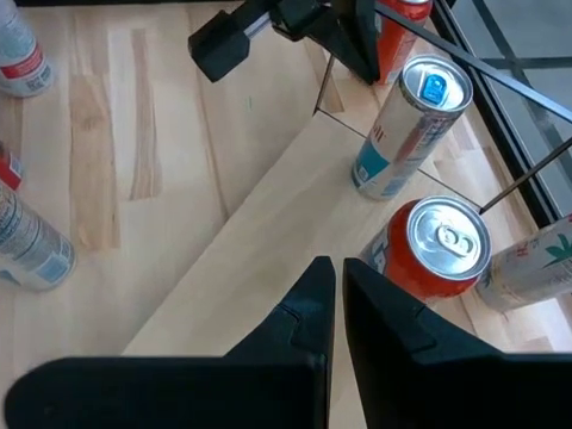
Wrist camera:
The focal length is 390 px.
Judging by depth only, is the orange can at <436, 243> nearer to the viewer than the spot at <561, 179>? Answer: Yes.
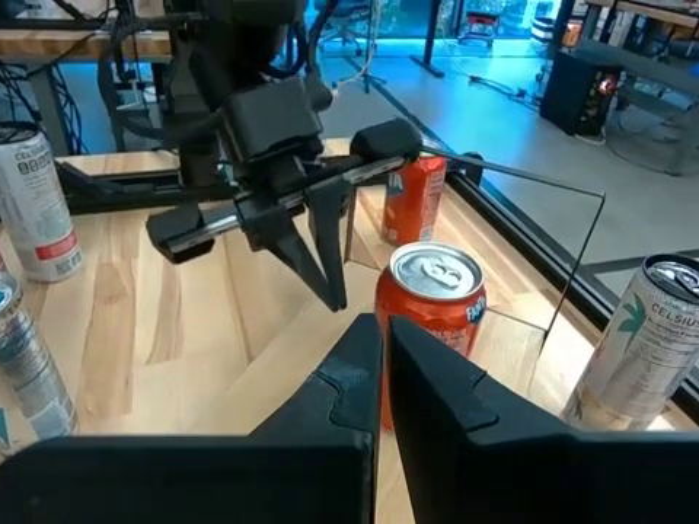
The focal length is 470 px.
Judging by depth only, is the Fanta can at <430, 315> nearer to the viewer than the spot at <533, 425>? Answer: No.
